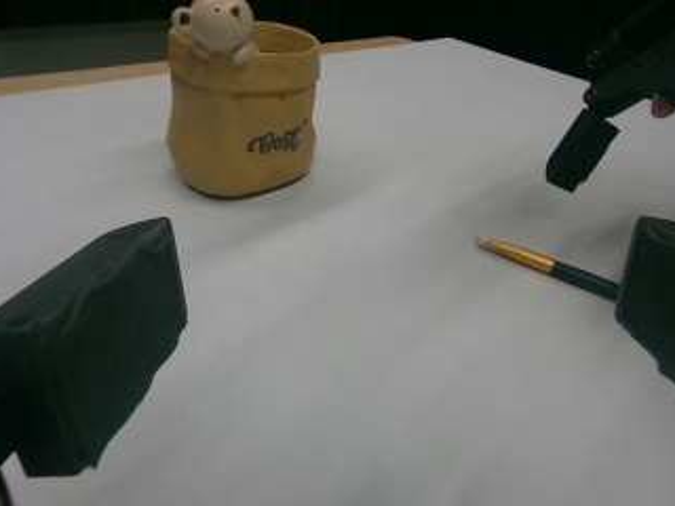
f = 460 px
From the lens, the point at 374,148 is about 334mm away.
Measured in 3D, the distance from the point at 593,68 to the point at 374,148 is 151mm.
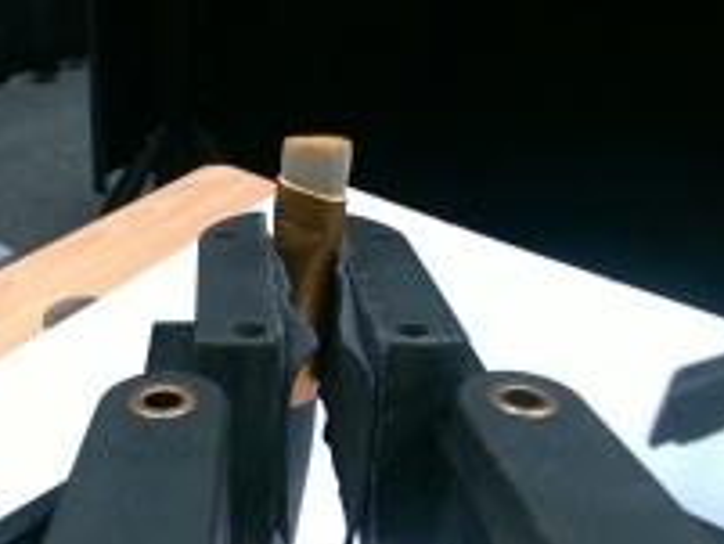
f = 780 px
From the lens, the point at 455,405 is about 80mm away.
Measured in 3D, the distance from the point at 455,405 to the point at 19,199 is 1975mm.
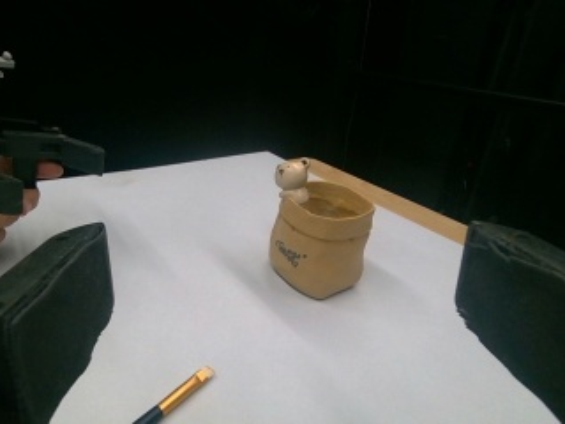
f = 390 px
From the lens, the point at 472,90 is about 1166mm away.
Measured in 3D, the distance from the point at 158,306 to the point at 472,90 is 1168mm.
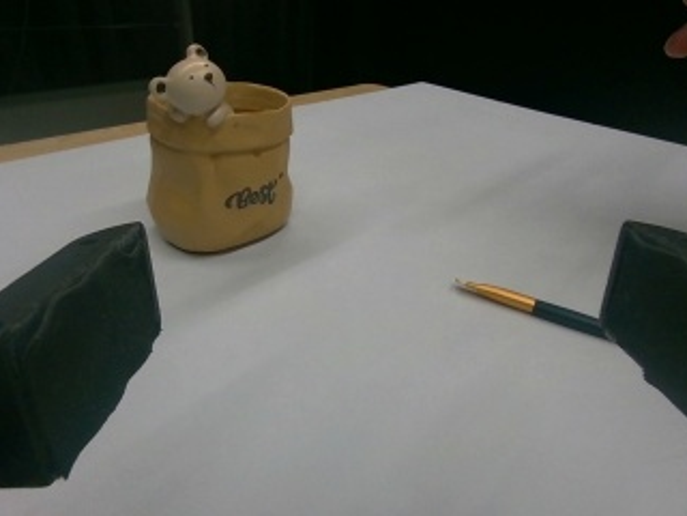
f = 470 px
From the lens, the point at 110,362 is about 73mm away.
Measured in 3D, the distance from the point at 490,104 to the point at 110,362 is 615mm.
